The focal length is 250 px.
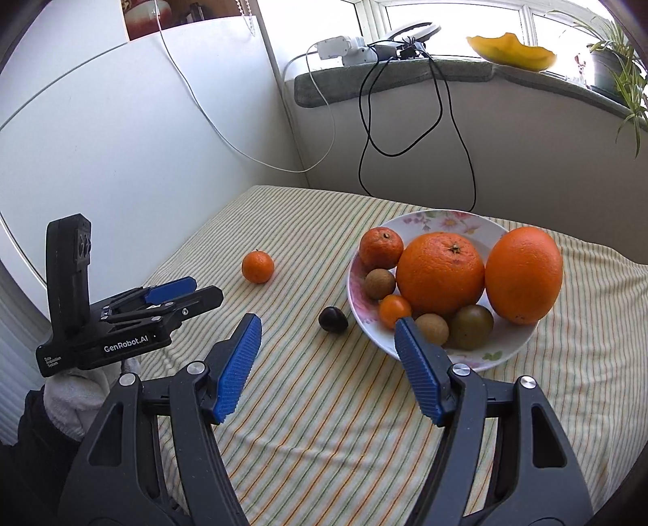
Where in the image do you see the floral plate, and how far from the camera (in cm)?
(449, 219), 23.8 cm

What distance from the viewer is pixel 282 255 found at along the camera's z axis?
30.3 centimetres

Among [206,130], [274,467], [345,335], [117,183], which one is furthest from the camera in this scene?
[206,130]

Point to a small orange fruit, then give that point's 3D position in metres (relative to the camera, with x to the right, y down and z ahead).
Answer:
[394,311], at (0.048, 0.039, 0.166)

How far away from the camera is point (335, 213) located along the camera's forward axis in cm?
33.6

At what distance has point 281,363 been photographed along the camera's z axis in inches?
7.64

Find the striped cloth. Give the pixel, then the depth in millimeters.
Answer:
(325, 405), 160 millimeters

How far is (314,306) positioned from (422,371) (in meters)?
0.164

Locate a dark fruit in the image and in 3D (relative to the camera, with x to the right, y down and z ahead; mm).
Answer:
[333,319], at (6, 52, 199)

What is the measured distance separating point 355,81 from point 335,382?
480 mm

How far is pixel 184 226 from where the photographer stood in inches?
15.57

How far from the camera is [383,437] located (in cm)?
13.2

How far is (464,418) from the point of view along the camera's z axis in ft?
0.162

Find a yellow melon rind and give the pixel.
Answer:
(510, 50)

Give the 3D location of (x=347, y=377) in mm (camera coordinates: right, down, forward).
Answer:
(17, 93, 175)

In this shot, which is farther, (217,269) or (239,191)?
(239,191)

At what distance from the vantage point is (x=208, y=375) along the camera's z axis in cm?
7.1

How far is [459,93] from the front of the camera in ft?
1.009

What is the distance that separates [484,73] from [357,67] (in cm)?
23.4

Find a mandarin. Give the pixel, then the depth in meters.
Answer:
(381, 248), 0.197 meters

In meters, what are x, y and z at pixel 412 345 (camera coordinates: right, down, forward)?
(0.034, 0.036, 0.090)

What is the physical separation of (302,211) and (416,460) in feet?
1.091

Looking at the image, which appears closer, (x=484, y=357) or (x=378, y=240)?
(x=484, y=357)
